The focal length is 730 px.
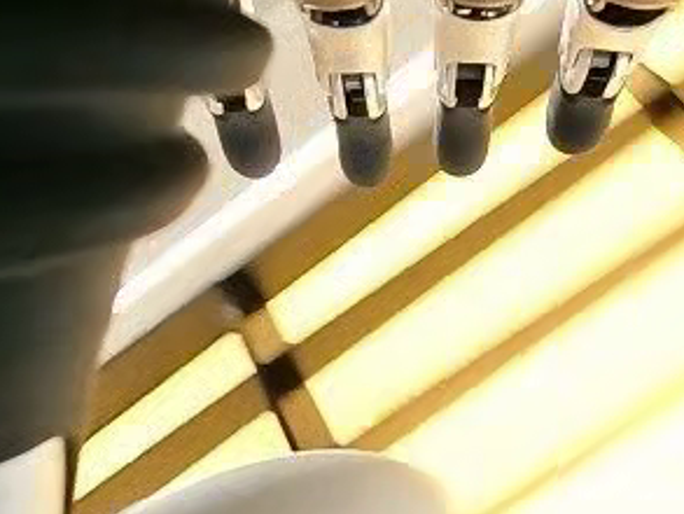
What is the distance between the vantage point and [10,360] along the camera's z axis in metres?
0.089

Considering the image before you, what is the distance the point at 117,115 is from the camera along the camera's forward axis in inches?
2.70

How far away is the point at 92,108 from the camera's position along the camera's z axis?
0.067 metres

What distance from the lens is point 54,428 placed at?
10.7 cm

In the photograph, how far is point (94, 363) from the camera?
11.2 centimetres

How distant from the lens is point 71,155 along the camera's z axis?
0.068 m

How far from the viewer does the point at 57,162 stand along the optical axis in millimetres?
68

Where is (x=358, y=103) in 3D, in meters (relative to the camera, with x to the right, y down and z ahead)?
(0.004, -0.037, 0.188)

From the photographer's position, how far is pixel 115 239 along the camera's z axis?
0.252 feet

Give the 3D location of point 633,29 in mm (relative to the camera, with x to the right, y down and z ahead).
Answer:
(54, -42, 141)

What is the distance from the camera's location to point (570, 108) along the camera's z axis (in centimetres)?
17.4
